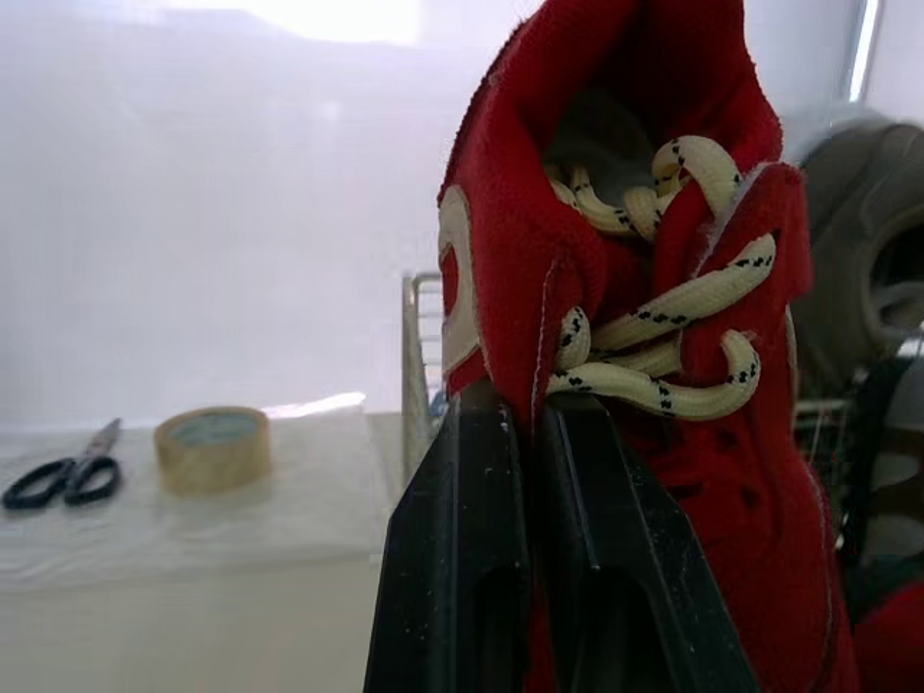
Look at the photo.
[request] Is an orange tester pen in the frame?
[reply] no
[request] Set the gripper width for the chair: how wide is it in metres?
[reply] I'd need a view that shows the chair, and this one doesn't.
